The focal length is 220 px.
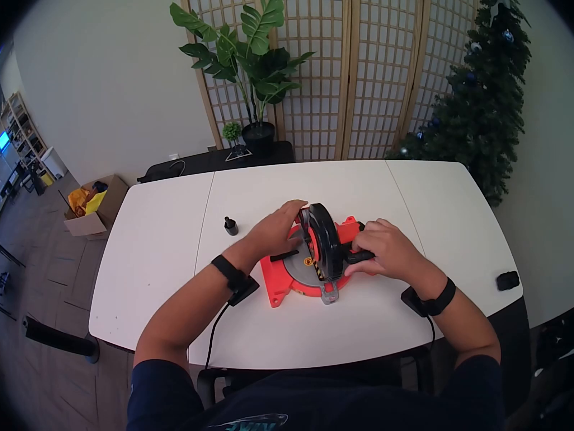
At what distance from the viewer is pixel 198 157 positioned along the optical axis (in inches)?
52.26

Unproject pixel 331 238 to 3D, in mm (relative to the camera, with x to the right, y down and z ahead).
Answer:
(70, 36, 336)

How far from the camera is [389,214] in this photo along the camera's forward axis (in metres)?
0.592

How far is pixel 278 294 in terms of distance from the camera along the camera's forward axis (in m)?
0.443

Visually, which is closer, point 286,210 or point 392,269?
point 392,269

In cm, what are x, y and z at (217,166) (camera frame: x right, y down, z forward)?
(-39.3, -27.5, 117.8)

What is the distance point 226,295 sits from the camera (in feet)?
1.130

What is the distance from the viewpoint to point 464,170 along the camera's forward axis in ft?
2.181

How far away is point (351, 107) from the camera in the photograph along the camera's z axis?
44.42 inches

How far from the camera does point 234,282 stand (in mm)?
356

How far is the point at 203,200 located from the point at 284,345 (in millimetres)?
472

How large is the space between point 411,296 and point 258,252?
11.56 inches

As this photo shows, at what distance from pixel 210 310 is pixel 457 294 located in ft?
1.372

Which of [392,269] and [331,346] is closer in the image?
[392,269]

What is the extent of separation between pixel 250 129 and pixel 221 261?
953 mm

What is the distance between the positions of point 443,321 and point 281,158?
123.0 centimetres

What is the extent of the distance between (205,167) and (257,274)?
2.966ft

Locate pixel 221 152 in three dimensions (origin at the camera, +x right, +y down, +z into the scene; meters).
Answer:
(-0.424, -0.403, 1.330)

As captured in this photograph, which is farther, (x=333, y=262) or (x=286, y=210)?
(x=286, y=210)

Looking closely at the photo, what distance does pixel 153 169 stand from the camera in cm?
129.6

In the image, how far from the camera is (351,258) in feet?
1.075
